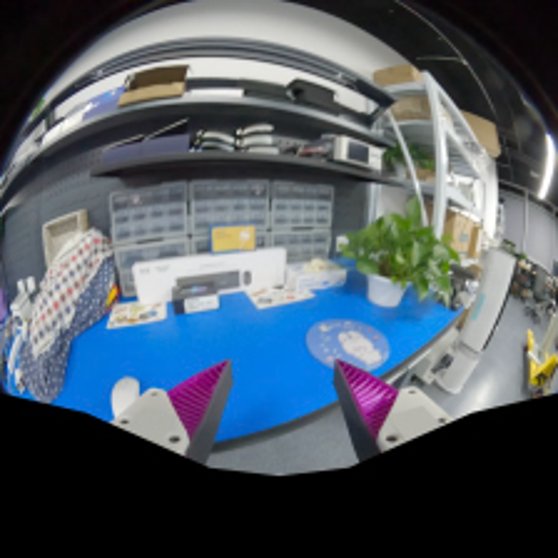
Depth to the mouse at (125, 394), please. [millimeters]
275

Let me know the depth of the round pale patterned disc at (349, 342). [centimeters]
50.1

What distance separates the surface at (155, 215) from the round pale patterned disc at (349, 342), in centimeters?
68.8

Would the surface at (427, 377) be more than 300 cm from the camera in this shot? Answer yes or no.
No.

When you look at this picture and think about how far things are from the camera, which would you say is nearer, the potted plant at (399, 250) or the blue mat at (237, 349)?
blue mat

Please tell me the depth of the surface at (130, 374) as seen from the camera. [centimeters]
35.0

